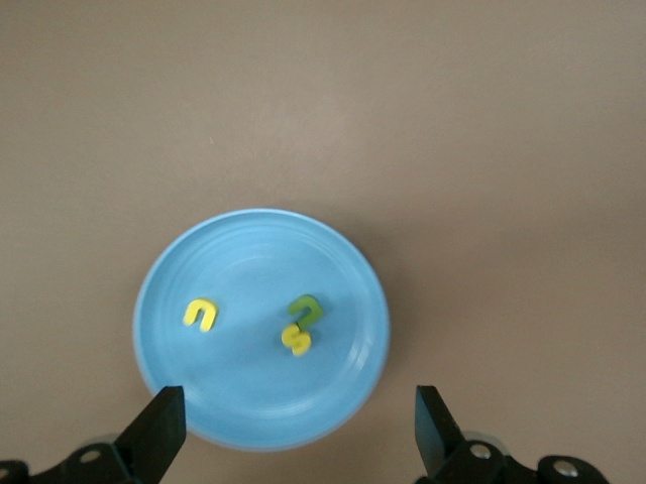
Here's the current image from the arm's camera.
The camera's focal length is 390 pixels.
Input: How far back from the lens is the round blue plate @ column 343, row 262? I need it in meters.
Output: It's 0.317 m away.
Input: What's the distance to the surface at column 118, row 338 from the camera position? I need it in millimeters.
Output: The depth is 324 mm.
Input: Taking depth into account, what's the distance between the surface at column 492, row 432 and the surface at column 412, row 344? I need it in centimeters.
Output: Approximately 11.8 cm.
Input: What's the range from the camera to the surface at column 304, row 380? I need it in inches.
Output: 13.1 in.
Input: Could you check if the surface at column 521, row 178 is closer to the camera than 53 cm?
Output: yes
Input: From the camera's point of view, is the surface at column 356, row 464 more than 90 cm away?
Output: no
